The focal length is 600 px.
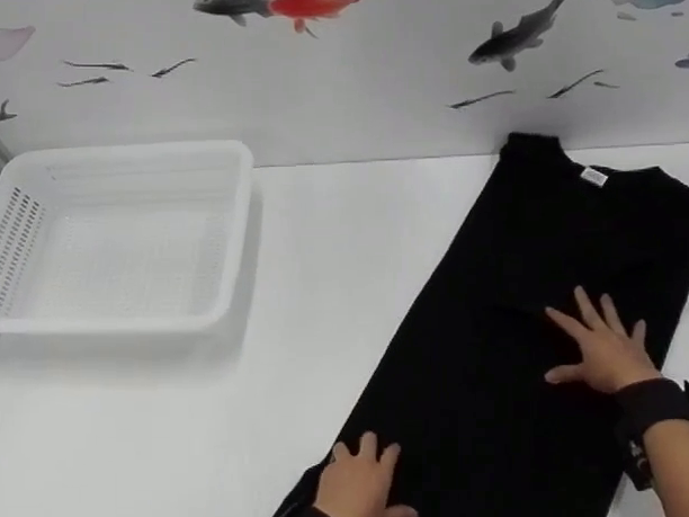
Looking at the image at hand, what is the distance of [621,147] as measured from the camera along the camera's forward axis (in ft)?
2.68

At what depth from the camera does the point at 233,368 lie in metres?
0.72

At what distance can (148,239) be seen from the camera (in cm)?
80.6

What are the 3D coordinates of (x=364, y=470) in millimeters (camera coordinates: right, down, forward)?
(19, 202, 567)

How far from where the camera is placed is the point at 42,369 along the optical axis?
0.76 meters

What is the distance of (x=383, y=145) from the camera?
82.4cm

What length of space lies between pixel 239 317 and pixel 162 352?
10.7 centimetres

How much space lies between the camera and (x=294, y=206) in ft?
2.76

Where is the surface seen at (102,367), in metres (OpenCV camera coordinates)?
(-0.306, 0.138, 0.753)

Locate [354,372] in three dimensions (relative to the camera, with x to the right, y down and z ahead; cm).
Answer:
(1.1, 13.3, 69.4)

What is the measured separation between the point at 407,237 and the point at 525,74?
0.25m

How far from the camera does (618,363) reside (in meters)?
0.58

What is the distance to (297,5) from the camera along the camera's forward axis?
66.0cm

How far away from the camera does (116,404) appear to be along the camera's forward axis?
718mm
